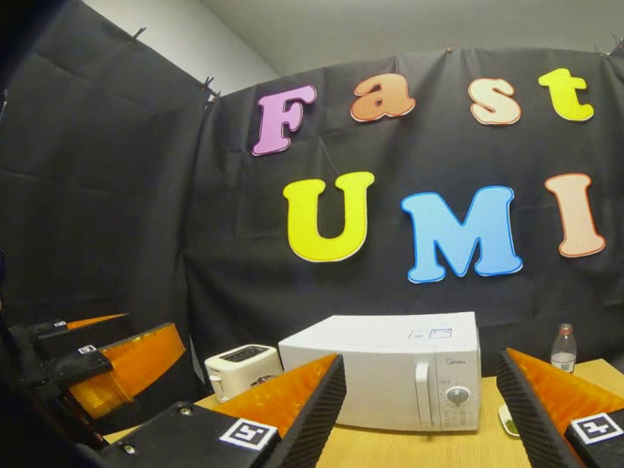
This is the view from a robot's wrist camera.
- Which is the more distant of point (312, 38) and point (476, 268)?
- Point (312, 38).
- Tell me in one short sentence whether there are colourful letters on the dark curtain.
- Yes, there are colourful letters on the dark curtain.
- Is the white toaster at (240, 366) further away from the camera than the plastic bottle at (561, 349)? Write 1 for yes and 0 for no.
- 1
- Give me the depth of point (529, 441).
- Roughly 6.5 cm.
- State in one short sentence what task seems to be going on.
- A gripper seems to be approaching a microwave on a table, perhaps to open it, though the exact task isn't clear.
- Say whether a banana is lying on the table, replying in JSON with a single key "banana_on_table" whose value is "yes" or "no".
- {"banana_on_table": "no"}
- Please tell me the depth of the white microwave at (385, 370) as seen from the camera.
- Roughly 50.8 cm.
